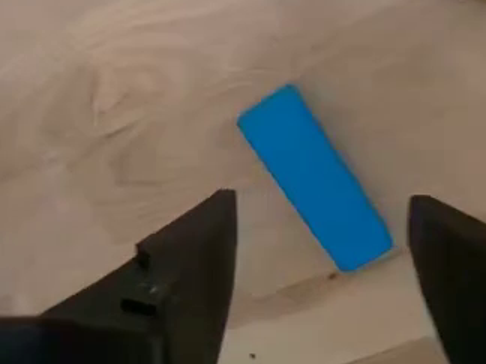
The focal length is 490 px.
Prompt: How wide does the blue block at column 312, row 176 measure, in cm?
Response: Best guess: 2.6 centimeters.

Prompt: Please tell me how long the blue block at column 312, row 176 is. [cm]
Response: About 7.7 centimeters, I think.

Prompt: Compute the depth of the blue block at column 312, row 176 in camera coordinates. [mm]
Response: Depth: 182 millimeters.

